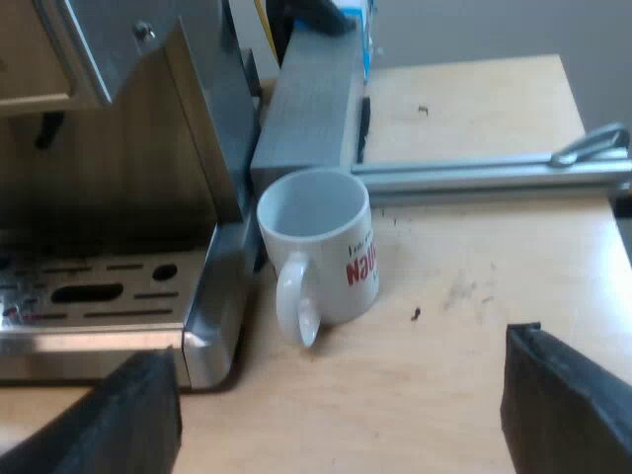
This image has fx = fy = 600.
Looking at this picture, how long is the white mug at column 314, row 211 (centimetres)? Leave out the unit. 11.9
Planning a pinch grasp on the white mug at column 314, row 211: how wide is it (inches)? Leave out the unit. 2.9
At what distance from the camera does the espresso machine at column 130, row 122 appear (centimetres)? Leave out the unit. 43.9
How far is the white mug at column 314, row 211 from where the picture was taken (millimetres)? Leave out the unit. 472
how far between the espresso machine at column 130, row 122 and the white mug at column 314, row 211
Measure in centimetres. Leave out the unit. 15.0
